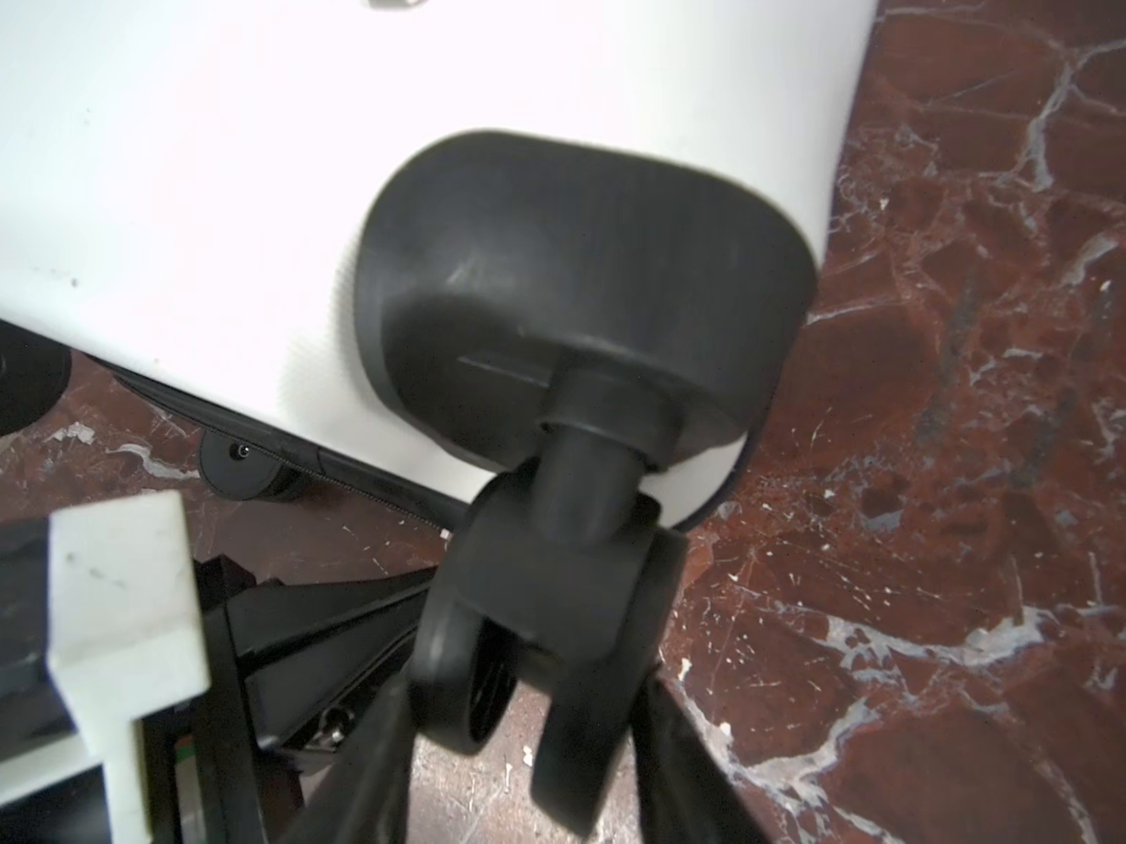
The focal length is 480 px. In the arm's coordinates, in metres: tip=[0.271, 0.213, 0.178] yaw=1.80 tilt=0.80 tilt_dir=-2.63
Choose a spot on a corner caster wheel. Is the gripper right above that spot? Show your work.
Corner caster wheel: pixel (246, 476)
Going straight down, the gripper lands at: (511, 698)
Error right in the picture ≈ -0.214 m
Error up in the picture ≈ 0.080 m
Picture right, in the arm's axes = (cos(yaw), sin(yaw)) = (cos(1.80), sin(1.80)) = (-0.227, 0.974)
Picture up, in the arm's axes = (-sin(yaw), cos(yaw)) = (-0.974, -0.227)
Move = error right * picture right + error up * picture up = -0.214 * (-0.227, 0.974) + 0.080 * (-0.974, -0.227) = (-0.029, -0.227) m
Target = tip + move = (0.271, 0.213) + (-0.029, -0.227) = (0.242, -0.014) m
Length of the move = sqrt((-0.029)^2 + (-0.227)^2) = 0.229 m
Lined up (within 0.02 m)? 0.229 >= 0.02, so no
